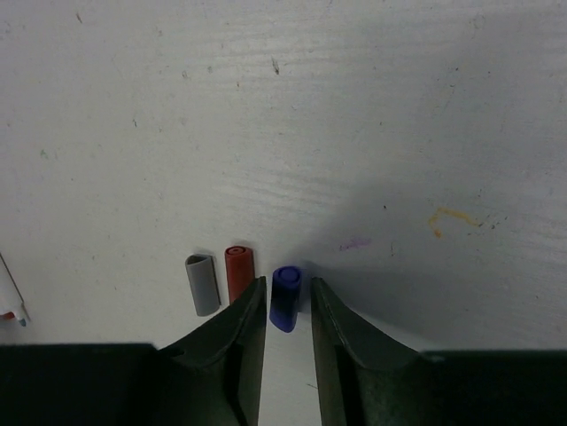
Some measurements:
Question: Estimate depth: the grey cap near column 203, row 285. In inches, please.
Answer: Estimated at 6.8in.

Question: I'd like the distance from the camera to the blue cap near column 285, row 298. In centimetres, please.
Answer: Estimated at 14.5cm.

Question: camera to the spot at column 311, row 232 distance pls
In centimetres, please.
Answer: 14.4cm from the camera.

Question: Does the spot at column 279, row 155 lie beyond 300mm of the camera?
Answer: No

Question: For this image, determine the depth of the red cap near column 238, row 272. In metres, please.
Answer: 0.158m or so.

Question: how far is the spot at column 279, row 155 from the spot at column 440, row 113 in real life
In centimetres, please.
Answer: 6.0cm or so.

